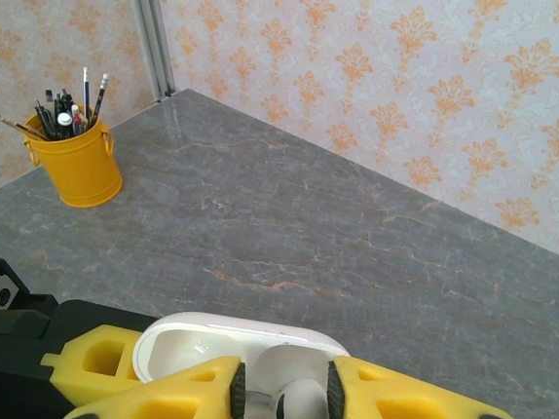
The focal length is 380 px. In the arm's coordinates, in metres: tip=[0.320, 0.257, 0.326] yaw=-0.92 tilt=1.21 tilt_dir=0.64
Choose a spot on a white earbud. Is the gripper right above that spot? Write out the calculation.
White earbud: at (299, 401)
Spot straight below the gripper: (287, 373)
Offset right in the picture ≈ 0.003 m
Offset up in the picture ≈ -0.008 m
Picture right, in the arm's axes = (cos(yaw), sin(yaw)) = (cos(-0.92), sin(-0.92)) = (0.606, -0.796)
Picture up, in the arm's axes = (-sin(yaw), cos(yaw)) = (0.796, 0.606)
Move = offset right × picture right + offset up × picture up = 0.003 × (0.606, -0.796) + (-0.008) × (0.796, 0.606) = (-0.005, -0.007) m
Goal = tip + move = (0.320, 0.257) + (-0.005, -0.007) = (0.315, 0.250) m
Length of the move = √((-0.005)² + (-0.007)²) = 0.009 m
Lined up (within 0.02 m)? 0.009 < 0.02, so yes
